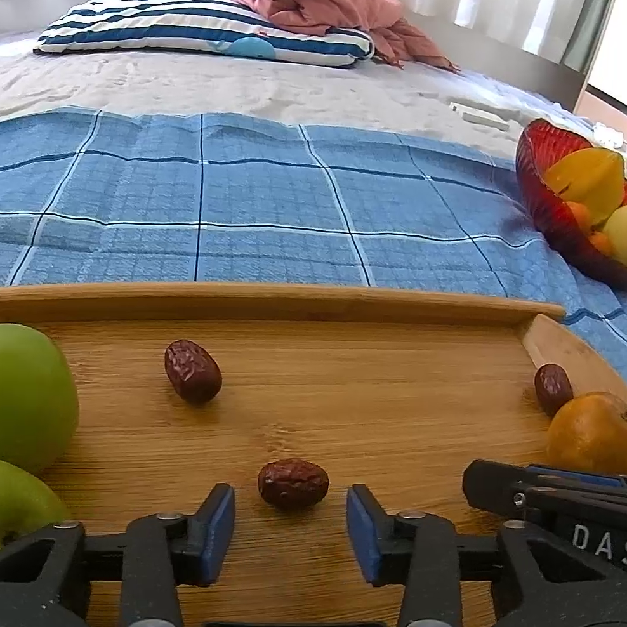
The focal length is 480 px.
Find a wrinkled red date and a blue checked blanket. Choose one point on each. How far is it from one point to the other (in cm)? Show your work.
Wrinkled red date: pixel (293, 483), depth ≈ 17.0 cm
Blue checked blanket: pixel (169, 190), depth ≈ 32.6 cm
Gap across the image ≈ 20.2 cm
Depth gap = 32.6 − 17.0 = 15.6 cm
Total distance = √(gap across the image² + depth gap²) = √(20.2² + 15.6²) = 25.5 cm
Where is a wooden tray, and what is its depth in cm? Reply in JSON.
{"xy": [245, 301], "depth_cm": 23.4}
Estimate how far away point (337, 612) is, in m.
0.15
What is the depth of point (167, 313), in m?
0.23
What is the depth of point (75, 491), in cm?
16.6
